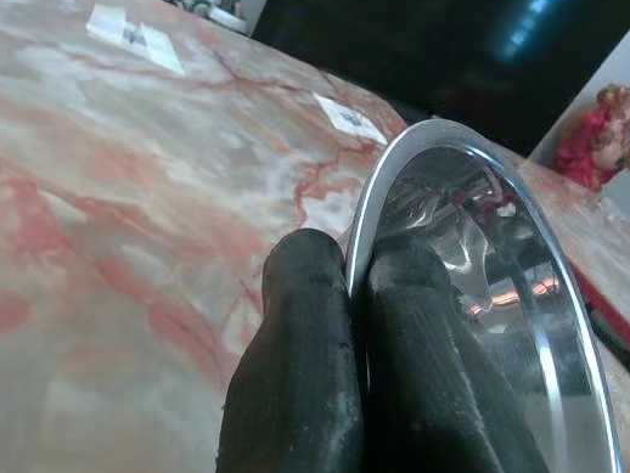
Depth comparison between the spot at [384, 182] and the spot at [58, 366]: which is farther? The spot at [58, 366].
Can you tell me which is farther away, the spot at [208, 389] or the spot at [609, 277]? The spot at [609, 277].
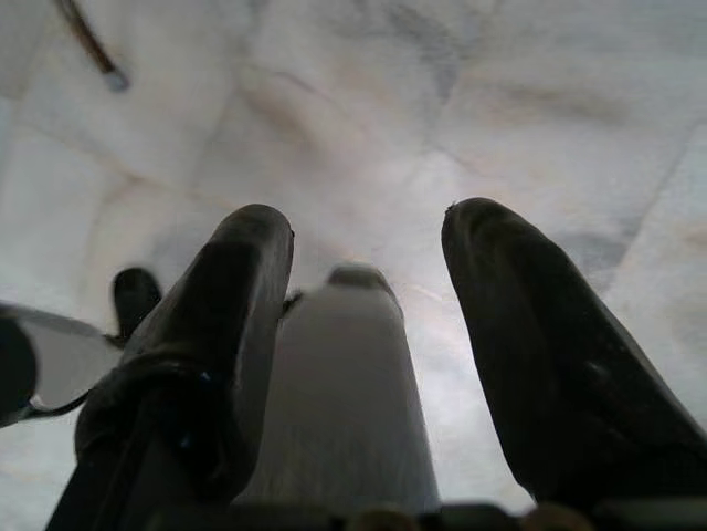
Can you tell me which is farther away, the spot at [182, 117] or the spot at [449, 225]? The spot at [182, 117].
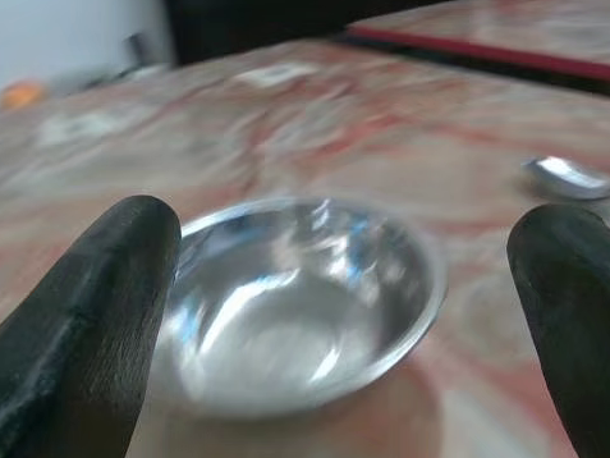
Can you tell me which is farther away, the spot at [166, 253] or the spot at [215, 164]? The spot at [215, 164].
